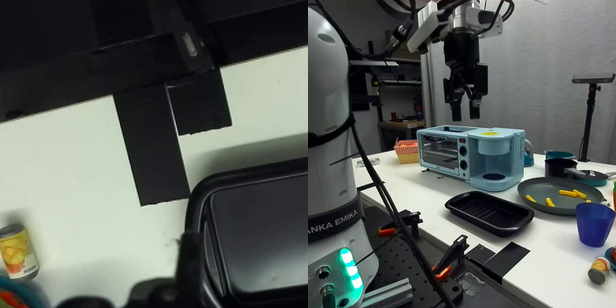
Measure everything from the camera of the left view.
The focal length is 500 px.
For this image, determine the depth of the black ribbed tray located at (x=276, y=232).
Maybe 47.2 cm.
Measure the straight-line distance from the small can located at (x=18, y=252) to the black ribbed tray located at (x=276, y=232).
I get 25.3 cm.
